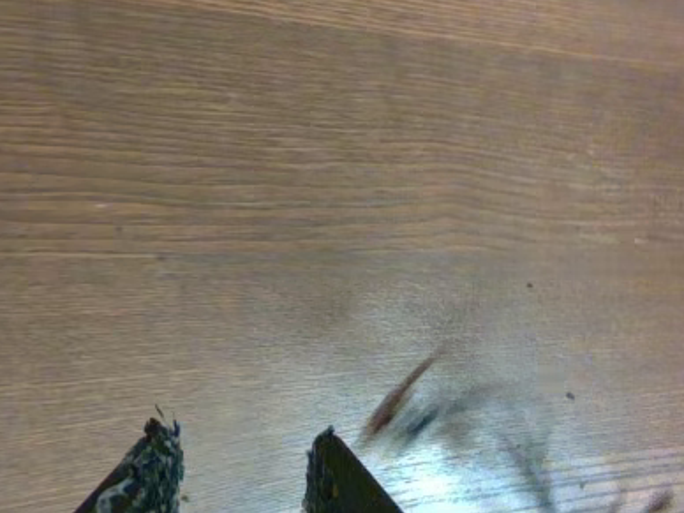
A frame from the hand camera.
The point at (x=374, y=364) is at a depth of 29.6cm.
Measured from the camera, the point at (x=170, y=171) is 23.7cm away.
The distance from the camera to the point at (x=242, y=22) is 24.6cm.
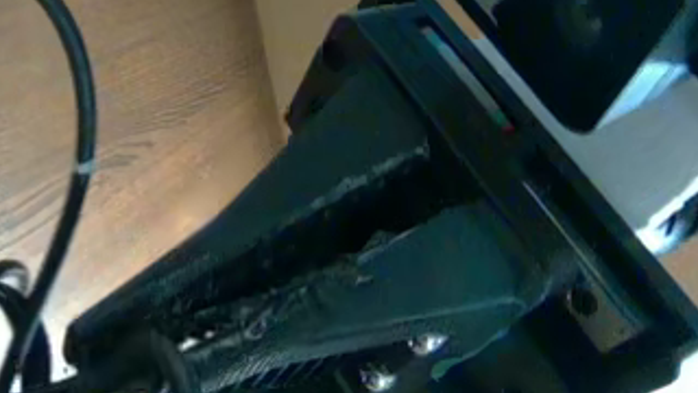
The point at (x=592, y=243) is at a depth of 14.7cm.
Measured from the camera, the point at (x=609, y=249) is 14.6cm away.
The distance from the camera to the point at (x=417, y=12) is 16.5cm.
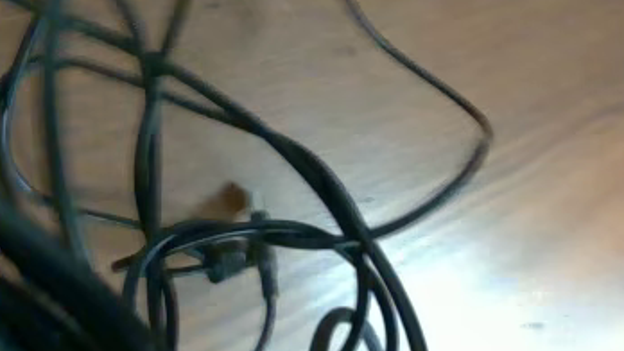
The point at (x=2, y=67) is at a depth of 20.1cm.
Measured from the camera, the point at (x=501, y=101) is 36.1cm away.
The distance from the camera to the point at (x=15, y=101) is 20.3cm.
